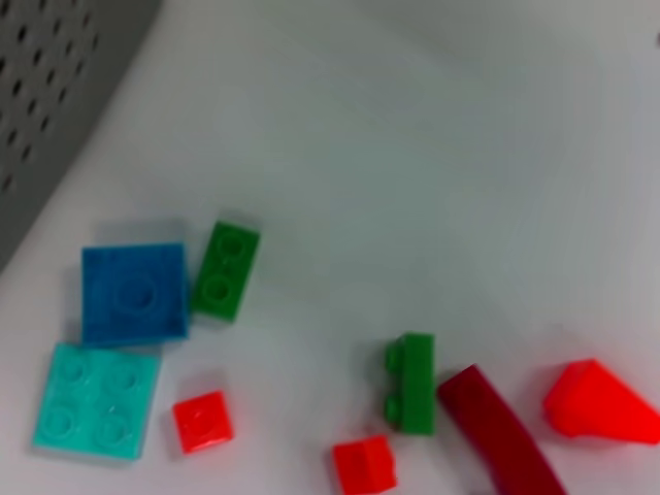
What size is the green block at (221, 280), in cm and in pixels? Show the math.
Physical size ≈ 3.2 cm
Endpoints: (209, 317), (240, 226)
Apparent size = sqrt((240 - 209)^2 + (317 - 226)^2) = 96 px
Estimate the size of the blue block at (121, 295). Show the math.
Physical size ≈ 3.3 cm
Endpoints: (82, 297), (188, 292)
Apparent size = sqrt((188 - 82)^2 + (297 - 292)^2) = 106 px
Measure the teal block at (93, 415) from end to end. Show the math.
Physical size ≈ 3.1 cm
Endpoints: (86, 455), (105, 349)
Apparent size = sqrt((105 - 86)^2 + (455 - 349)^2) = 108 px
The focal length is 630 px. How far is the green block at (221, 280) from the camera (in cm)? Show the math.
Distance = focal length * physical size / apparent size = 630 * 3.2 / 96 = 21.0 cm
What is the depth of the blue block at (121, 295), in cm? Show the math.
Distance = focal length * physical size / apparent size = 630 * 3.3 / 106 = 19.6 cm
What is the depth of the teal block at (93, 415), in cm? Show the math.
Distance = focal length * physical size / apparent size = 630 * 3.1 / 108 = 18.1 cm
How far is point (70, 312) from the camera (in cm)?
20.5
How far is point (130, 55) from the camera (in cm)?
21.7
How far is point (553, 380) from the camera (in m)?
0.212
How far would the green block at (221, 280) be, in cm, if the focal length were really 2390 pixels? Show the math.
Distance = focal length * physical size / apparent size = 2390 * 3.2 / 96 = 79.7 cm
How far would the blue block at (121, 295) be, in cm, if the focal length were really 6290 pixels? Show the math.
Distance = focal length * physical size / apparent size = 6290 * 3.3 / 106 = 195.8 cm
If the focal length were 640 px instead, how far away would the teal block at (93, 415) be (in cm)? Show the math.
Distance = focal length * physical size / apparent size = 640 * 3.1 / 108 = 18.4 cm
